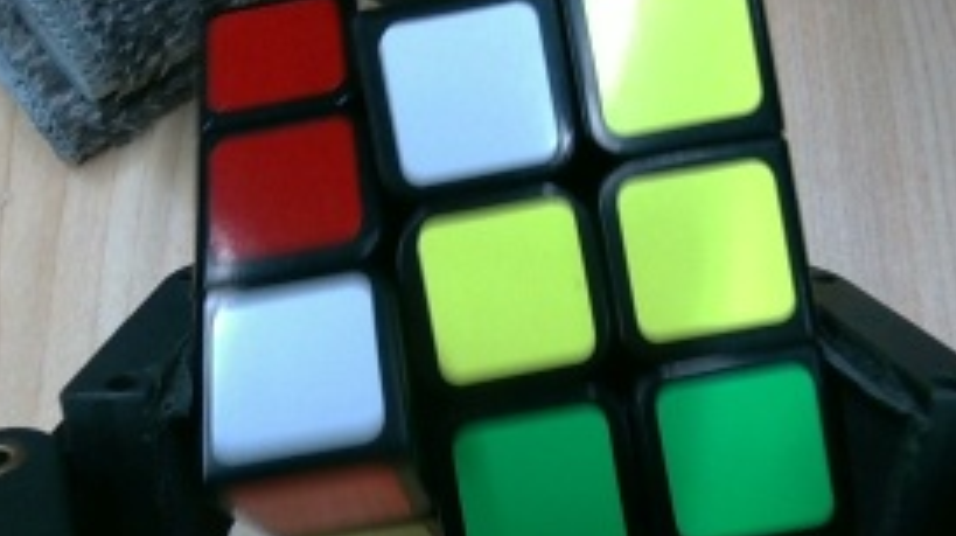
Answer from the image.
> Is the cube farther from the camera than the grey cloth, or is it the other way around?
the grey cloth
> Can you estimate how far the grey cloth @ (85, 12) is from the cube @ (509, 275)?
5 inches
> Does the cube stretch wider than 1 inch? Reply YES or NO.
NO
